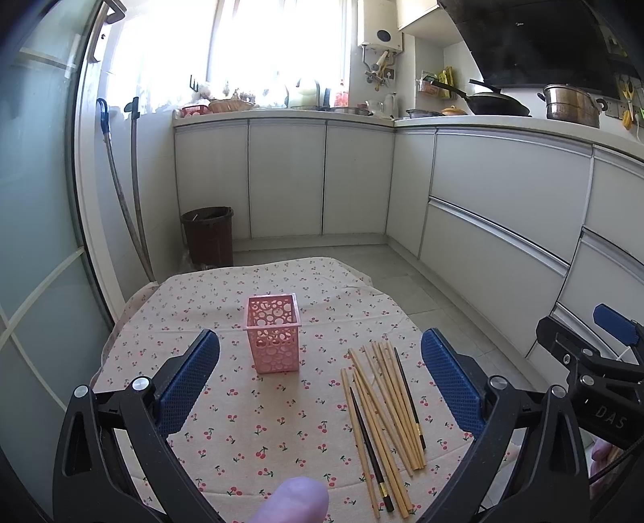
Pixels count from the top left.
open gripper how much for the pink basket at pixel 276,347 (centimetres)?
6.7 centimetres

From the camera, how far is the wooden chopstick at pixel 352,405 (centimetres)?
30.0 centimetres

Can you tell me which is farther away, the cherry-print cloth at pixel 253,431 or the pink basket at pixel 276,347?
The pink basket

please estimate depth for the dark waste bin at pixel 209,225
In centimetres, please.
97.6 centimetres

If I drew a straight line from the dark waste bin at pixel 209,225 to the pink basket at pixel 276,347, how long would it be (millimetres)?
824 millimetres

